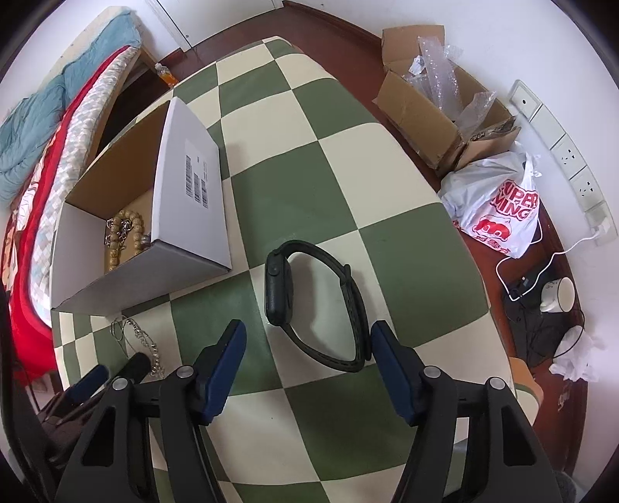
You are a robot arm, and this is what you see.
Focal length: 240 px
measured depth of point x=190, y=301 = 6.3 in
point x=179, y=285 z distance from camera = 6.1 in
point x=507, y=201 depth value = 13.6 in
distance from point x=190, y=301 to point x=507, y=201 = 21.5 in
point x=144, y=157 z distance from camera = 6.3 in
